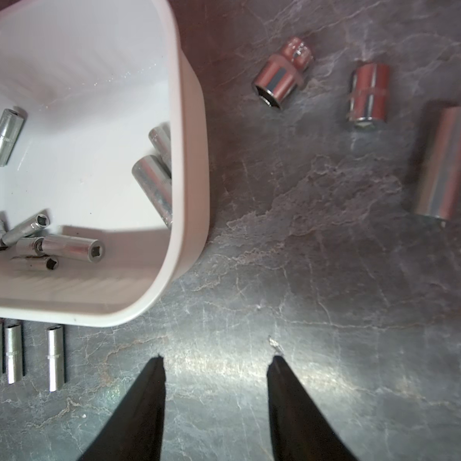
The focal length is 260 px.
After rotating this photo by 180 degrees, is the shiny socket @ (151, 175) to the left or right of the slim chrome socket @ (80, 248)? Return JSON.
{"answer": "left"}

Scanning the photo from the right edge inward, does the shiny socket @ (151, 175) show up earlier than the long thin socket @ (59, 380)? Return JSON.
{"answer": "yes"}

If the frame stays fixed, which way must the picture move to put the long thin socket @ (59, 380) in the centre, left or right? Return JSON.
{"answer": "right"}

